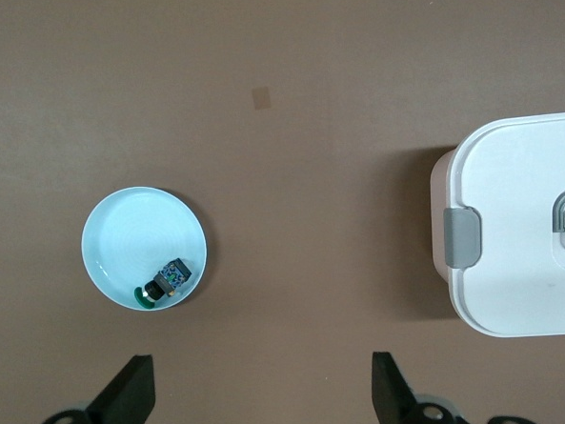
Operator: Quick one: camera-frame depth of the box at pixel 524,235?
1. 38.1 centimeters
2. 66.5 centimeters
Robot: 1
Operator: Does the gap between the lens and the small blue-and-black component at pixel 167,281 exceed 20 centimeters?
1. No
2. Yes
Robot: 2
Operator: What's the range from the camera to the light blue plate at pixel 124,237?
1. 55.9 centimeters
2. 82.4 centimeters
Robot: 1
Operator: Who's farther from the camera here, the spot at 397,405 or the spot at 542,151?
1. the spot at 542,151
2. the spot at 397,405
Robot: 1
